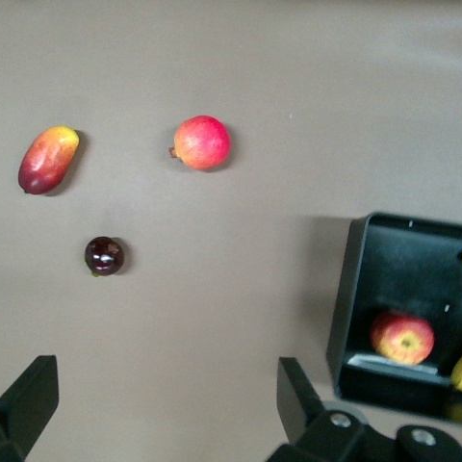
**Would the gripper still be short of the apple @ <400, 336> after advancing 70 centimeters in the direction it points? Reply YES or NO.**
NO

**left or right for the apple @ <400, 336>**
right

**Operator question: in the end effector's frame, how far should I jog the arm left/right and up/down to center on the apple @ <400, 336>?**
28.3 centimeters right and 9.7 centimeters down

